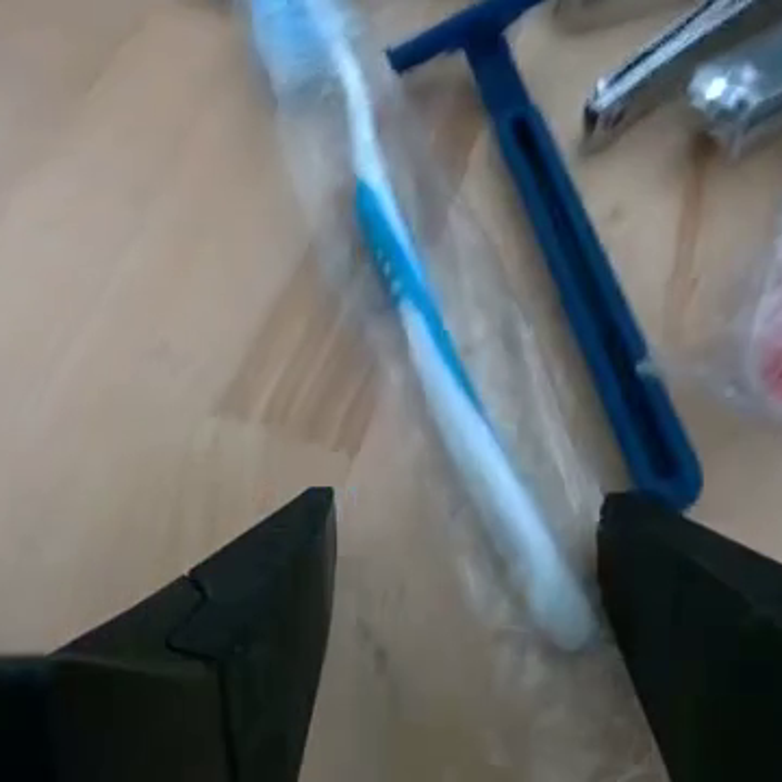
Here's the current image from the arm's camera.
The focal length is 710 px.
Q1. Sweeping your eyes across the image from left to right, which do you reach first, the wrapped blue-and-white toothbrush at <424, 326> or the dark blue razor at <568, 283>?
A1. the wrapped blue-and-white toothbrush

Q2. Hit the dark blue razor at <568, 283> from its right side, as seen in the image: would it move toward the picture's middle?
A2. yes

